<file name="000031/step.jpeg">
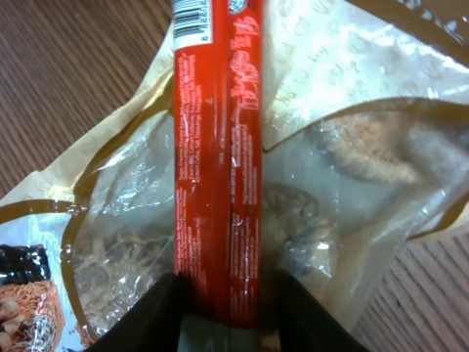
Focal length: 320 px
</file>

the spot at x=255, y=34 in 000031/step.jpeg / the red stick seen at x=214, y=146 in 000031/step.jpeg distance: 1.4 inches
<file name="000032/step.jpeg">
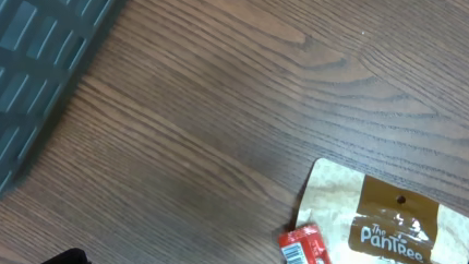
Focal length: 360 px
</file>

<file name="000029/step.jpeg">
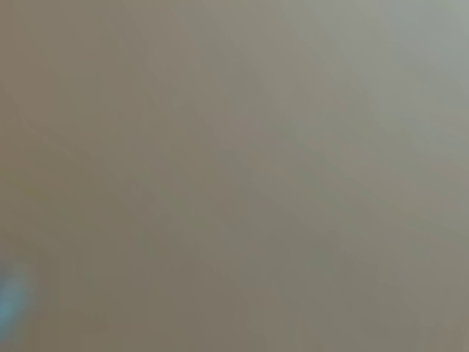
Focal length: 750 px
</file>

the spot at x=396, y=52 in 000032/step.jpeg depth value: 11.7 inches
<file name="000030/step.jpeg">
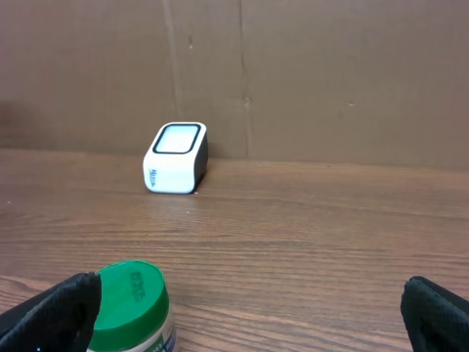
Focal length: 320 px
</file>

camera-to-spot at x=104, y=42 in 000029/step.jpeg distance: 29.7 inches
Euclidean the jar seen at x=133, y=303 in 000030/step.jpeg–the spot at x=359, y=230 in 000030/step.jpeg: 11.7 inches
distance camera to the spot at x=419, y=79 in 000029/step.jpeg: 27.9 inches
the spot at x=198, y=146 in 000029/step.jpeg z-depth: 29.1 inches
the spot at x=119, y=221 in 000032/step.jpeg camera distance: 12.1 inches
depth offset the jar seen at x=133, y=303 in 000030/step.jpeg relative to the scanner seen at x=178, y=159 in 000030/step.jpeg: -11.5 inches
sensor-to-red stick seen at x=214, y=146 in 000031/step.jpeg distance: 3.7 inches
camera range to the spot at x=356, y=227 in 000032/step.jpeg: 10.8 inches
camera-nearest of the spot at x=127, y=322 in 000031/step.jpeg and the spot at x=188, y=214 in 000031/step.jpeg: The spot at x=127, y=322 in 000031/step.jpeg
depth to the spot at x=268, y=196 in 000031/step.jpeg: 4.2 inches
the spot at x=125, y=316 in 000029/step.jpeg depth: 29.5 inches
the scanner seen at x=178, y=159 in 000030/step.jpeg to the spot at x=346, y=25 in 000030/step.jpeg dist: 13.7 inches
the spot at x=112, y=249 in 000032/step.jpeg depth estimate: 12.1 inches
